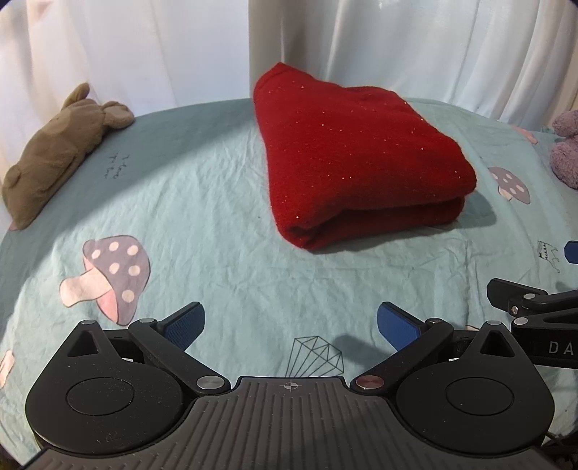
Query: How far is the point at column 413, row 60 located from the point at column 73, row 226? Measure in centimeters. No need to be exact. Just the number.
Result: 73
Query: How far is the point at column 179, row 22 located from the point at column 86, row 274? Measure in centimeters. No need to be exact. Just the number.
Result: 48
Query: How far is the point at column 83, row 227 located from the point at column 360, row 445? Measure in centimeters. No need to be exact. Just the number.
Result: 44
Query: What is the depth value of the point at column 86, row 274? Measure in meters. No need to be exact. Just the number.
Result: 0.28
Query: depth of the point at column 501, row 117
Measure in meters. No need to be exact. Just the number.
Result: 0.54
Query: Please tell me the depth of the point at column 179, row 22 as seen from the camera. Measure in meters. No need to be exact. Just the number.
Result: 0.37
